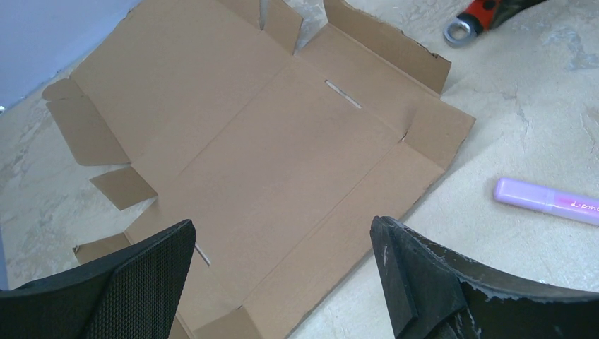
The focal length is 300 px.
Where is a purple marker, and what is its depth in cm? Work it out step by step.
Location: (533, 197)
Opposite edges: (545, 213), (551, 189)
Size in the image = √((551 − 545)² + (213 − 189)²) = 25 px
Actual size ≈ 2.2 cm
Depth = focal length × actual size ÷ size in the image = 300 × 2.2 ÷ 25 = 26.4 cm
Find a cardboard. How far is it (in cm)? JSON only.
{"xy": [281, 144], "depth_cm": 37.1}
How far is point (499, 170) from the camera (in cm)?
30.4
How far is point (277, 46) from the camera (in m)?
0.412
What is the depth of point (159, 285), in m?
0.111
